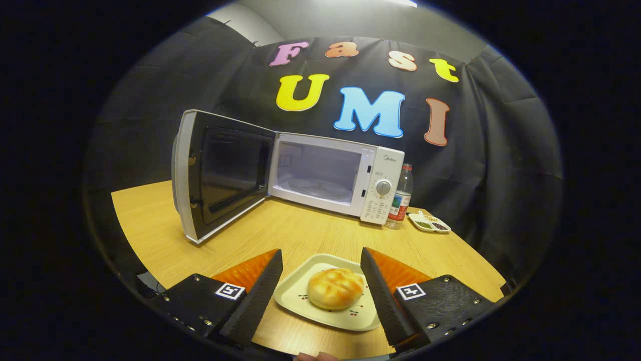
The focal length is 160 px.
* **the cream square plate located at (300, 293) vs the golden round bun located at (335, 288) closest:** The golden round bun
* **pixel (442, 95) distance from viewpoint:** 58cm
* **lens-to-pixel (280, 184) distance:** 55cm
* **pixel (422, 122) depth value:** 64cm
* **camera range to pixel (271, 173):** 51cm
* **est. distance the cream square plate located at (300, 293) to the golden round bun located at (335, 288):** 6cm
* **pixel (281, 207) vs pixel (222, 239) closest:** Pixel (222, 239)
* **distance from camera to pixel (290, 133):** 45cm
